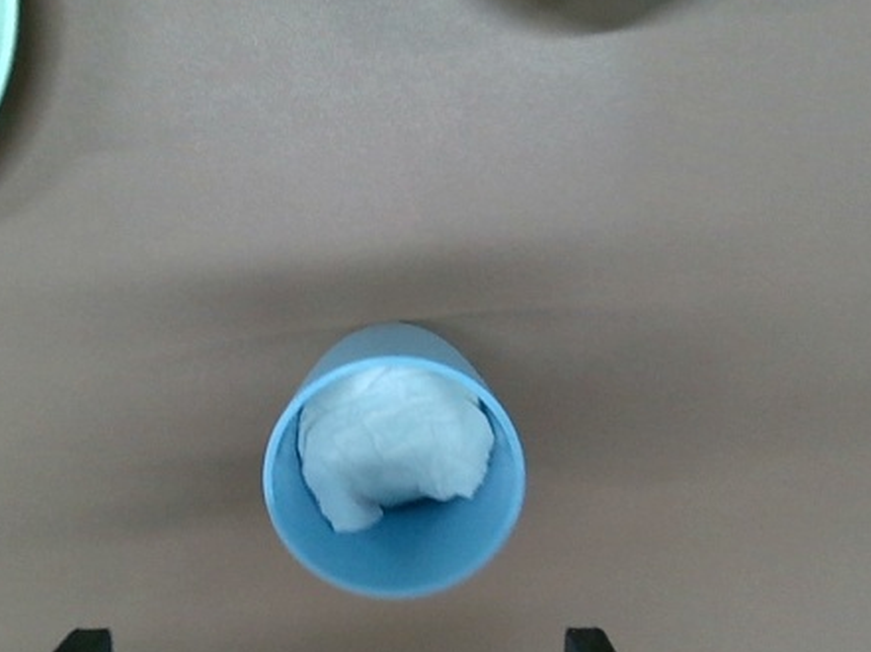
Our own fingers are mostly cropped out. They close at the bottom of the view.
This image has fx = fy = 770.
Is the gripper currently to the right of the white wad located at [392, 447], so that it must move left?
1) Yes 2) No
2) No
How far is the white wad located at [392, 447] from me, looking through this camera?
1) 15 inches 2) 10 inches
2) 10 inches
